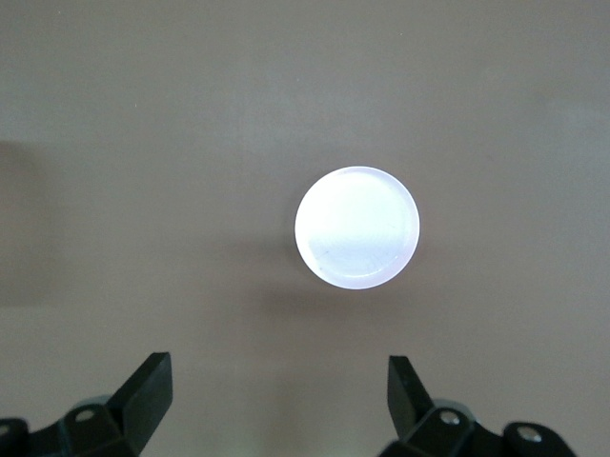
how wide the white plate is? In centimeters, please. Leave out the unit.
18.5

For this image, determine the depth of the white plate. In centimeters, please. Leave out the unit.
55.9

